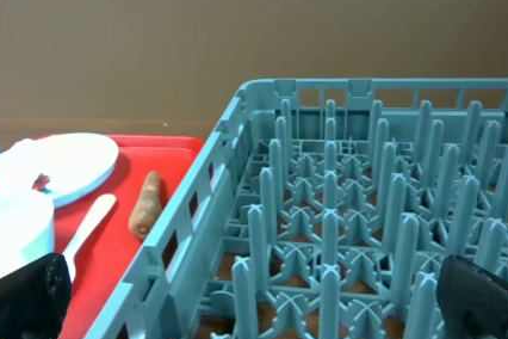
Which side of the image centre is crowded by the spoon at (105, 202), right or left? Return JSON.
Answer:
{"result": "left"}
Should a stitched panorama frame go on the left or right edge to reveal more space on the brown stick at (147, 209)'s side of the gripper? Return JSON.
Answer:
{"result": "left"}
